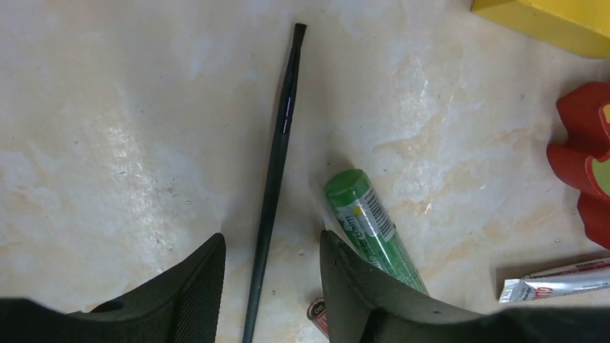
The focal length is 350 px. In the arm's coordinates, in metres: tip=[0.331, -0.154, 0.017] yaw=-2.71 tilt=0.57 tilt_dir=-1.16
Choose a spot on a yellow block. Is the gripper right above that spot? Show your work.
Yellow block: pixel (568, 23)
Spot straight below the gripper: (272, 238)
Gap right in the picture ≈ 0.089 m
Gap up in the picture ≈ 0.081 m
Picture right, in the arm's axes = (cos(yaw), sin(yaw)) = (cos(-2.71), sin(-2.71)) = (-0.908, -0.418)
Picture up, in the arm's axes = (-sin(yaw), cos(yaw)) = (0.418, -0.908)
Move = gap right × picture right + gap up × picture up = 0.089 × (-0.908, -0.418) + 0.081 × (0.418, -0.908) = (-0.047, -0.111) m
New position = tip + move = (0.331, -0.154) + (-0.047, -0.111) = (0.284, -0.265) m
Distance to move = √((-0.047)² + (-0.111)²) = 0.121 m
Lined up (within 0.02 m)? 0.121 ≥ 0.02, so no
